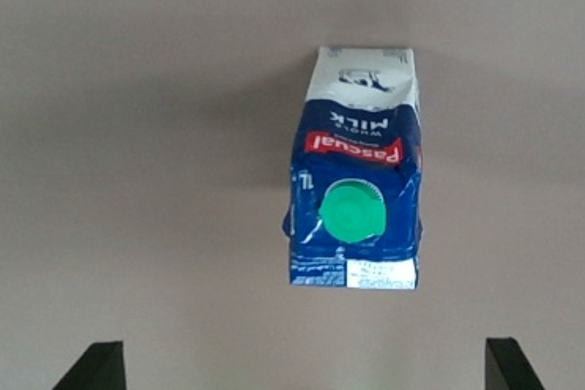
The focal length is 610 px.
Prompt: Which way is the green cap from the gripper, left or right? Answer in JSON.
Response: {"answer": "right"}

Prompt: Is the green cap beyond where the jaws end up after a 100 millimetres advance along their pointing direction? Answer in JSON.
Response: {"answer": true}

